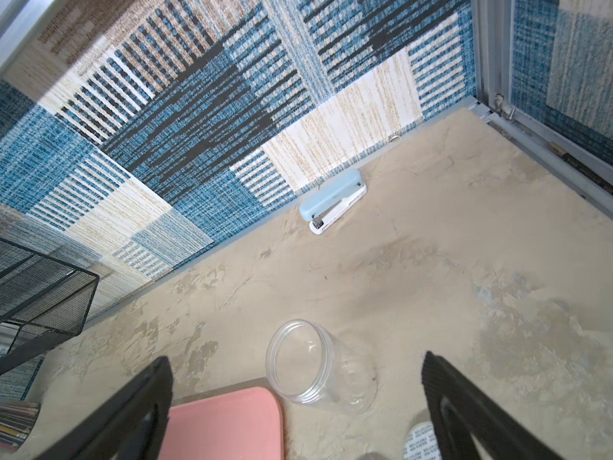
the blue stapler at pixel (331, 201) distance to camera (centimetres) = 38.6
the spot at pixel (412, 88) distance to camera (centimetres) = 41.2
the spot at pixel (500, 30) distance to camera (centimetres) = 34.5
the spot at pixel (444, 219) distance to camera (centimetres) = 32.2
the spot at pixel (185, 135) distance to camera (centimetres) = 41.2
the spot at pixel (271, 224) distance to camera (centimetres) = 48.8
